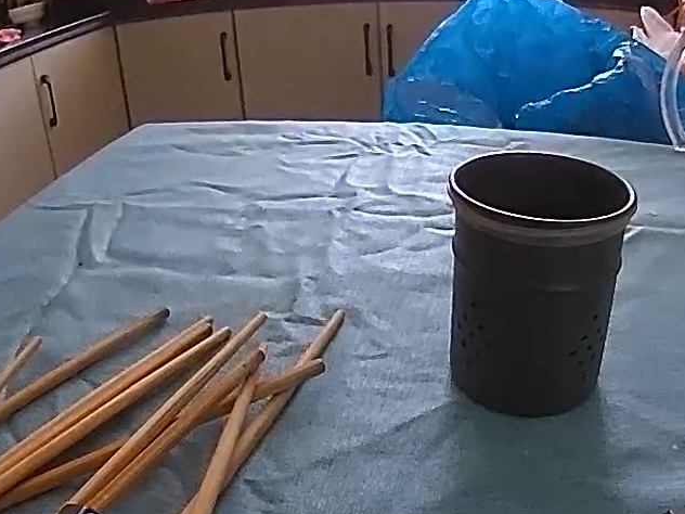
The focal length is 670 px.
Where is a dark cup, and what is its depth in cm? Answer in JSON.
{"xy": [542, 225], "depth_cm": 24.3}
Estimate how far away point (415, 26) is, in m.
1.46
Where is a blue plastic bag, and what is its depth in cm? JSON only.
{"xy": [512, 59], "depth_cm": 84.9}
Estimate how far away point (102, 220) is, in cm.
49.0
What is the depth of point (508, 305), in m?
0.27
